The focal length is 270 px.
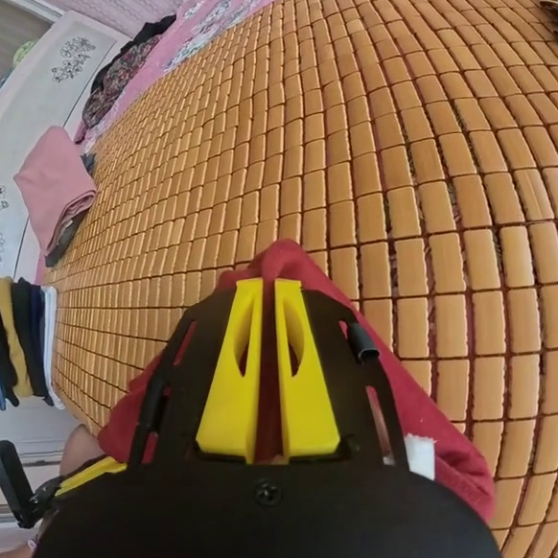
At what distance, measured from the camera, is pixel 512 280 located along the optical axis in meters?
0.132

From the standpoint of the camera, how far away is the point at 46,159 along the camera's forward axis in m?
0.536

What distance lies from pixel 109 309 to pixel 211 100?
0.380 m

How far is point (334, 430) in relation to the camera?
6.0cm

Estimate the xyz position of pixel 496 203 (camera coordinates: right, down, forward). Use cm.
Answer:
(14.8, -5.1, 14.4)

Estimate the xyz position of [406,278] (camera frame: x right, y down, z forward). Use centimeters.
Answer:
(8.6, 0.0, 17.0)

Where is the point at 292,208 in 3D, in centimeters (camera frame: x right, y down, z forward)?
(1.3, -6.4, 23.9)

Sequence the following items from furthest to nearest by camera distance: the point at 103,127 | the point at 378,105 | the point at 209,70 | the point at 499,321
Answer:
1. the point at 103,127
2. the point at 209,70
3. the point at 378,105
4. the point at 499,321

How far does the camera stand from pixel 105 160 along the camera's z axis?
2.050 ft

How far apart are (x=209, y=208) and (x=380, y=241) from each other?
20.8 cm

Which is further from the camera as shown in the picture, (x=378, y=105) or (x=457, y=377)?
(x=378, y=105)

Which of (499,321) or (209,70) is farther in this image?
(209,70)

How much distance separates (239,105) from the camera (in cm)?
32.7

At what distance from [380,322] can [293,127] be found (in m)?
0.218

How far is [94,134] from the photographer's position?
846 millimetres

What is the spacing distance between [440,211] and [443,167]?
0.038 m

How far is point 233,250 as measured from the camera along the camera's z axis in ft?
0.874

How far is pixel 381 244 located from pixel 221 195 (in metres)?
0.196

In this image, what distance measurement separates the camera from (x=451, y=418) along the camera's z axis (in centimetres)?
13.4

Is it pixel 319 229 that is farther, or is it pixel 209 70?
pixel 209 70

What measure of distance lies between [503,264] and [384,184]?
104 mm

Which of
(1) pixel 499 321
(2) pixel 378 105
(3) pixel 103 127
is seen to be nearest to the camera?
(1) pixel 499 321

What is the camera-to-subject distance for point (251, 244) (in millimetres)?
253
